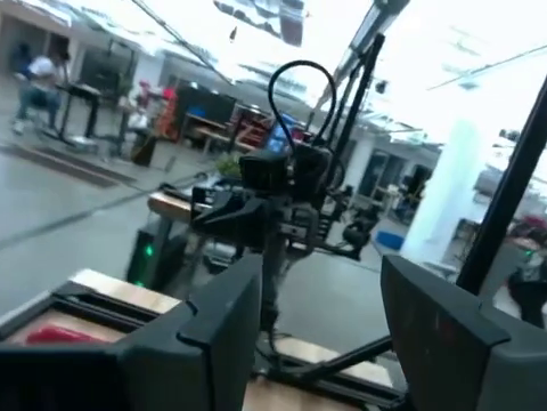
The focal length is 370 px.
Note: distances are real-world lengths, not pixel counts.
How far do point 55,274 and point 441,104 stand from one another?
4.705 metres

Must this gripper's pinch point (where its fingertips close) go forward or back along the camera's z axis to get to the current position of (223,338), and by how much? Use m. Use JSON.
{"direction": "back", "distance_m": 0.040}

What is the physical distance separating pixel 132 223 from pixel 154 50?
285.6 centimetres

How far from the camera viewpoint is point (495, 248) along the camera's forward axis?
2.098ft

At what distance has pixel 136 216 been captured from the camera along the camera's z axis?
3.902 metres

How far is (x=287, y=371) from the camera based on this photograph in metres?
0.708

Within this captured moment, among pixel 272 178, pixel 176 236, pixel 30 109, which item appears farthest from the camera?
pixel 30 109

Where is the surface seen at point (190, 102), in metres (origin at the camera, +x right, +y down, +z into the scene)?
(-1.188, -1.490, 5.417)

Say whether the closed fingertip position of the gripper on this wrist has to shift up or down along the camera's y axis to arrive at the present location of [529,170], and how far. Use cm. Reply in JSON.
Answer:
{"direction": "up", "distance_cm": 8.0}

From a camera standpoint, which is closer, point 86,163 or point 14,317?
point 14,317

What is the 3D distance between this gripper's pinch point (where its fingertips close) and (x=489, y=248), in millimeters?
654

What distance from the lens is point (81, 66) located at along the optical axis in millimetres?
5299

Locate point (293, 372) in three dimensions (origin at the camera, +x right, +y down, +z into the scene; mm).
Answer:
(39, 323, 708)

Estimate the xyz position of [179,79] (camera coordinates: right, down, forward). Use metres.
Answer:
(-1.335, -1.795, 5.348)

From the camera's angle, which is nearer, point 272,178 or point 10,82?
point 272,178

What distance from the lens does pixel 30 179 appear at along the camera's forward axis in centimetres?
388.0

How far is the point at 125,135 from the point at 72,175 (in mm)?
1249

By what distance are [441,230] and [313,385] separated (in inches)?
184.22

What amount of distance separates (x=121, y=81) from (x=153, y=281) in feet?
13.705

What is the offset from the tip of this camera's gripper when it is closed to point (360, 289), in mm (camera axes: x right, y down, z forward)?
(930, 888, 3832)

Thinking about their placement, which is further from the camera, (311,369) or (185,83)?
(185,83)

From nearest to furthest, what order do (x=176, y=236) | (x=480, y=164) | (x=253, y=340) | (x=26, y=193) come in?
1. (x=253, y=340)
2. (x=176, y=236)
3. (x=26, y=193)
4. (x=480, y=164)

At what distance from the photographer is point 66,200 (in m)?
3.703

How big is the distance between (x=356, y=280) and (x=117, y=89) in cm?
419.5

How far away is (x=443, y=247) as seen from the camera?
486.2cm

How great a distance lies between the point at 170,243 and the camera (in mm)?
2127

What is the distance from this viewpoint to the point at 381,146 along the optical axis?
512.9cm
